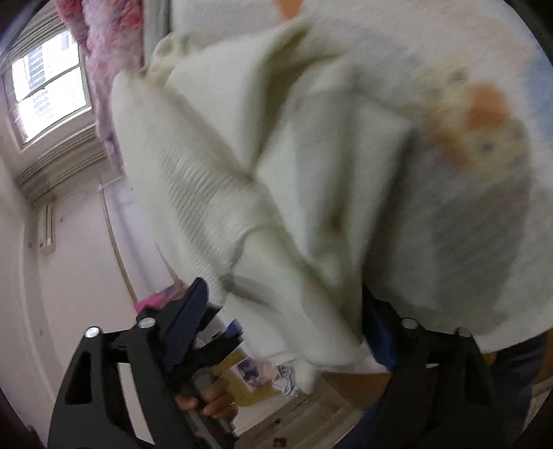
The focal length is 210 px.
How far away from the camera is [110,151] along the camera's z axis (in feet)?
2.77

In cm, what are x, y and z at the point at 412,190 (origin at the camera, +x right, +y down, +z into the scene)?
(6.1, -1.6, 8.1)

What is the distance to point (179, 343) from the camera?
0.252 ft

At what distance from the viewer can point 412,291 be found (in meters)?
0.10

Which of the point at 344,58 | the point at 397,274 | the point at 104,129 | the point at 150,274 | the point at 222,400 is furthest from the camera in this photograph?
the point at 150,274

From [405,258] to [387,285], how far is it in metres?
0.03

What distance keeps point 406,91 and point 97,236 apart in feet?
10.47

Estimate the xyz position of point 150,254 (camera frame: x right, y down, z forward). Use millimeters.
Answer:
(-1472, 334, 2210)

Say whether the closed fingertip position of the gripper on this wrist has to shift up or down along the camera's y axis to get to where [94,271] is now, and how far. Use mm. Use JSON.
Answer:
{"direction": "down", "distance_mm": 539}

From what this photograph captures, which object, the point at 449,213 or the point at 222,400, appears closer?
the point at 449,213

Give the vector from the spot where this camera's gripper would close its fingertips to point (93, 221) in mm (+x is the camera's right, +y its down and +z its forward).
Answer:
(-2531, -100, 2050)

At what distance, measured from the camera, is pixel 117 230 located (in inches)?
87.74

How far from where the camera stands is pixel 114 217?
2294 millimetres

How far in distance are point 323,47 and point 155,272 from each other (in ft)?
8.44

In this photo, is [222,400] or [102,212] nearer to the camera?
[222,400]

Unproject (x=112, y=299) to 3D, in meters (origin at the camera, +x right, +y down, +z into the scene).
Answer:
(-1.932, 0.881, 1.876)

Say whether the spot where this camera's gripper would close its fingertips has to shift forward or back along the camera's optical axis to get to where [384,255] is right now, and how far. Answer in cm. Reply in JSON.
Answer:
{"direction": "back", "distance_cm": 2.1}

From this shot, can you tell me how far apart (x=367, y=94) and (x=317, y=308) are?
9.4 centimetres

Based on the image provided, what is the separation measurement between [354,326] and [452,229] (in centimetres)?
6.8

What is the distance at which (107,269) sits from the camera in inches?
78.91

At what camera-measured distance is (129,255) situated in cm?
214.2

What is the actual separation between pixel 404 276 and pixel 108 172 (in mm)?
3811

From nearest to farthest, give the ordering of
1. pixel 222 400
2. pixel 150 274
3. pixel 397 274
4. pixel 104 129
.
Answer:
pixel 397 274 → pixel 222 400 → pixel 104 129 → pixel 150 274

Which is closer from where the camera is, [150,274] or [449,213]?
[449,213]

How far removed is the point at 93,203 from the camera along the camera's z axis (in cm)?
228.2

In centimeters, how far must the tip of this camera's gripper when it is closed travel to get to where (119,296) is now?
268.8

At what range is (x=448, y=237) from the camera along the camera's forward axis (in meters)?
0.07
